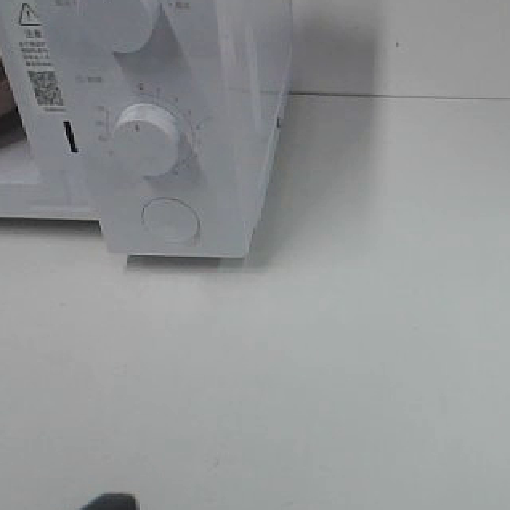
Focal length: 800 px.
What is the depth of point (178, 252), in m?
0.520
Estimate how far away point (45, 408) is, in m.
0.453
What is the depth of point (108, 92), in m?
0.440
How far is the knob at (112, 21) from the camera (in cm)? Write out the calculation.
True span ≈ 3.7 cm
Edge pixels: (80, 21), (156, 21)
Span in the image = 156 - 80 = 76 px
Depth = focal length * true span / span in the image = 800 * 3.7 / 76 = 38.9 cm
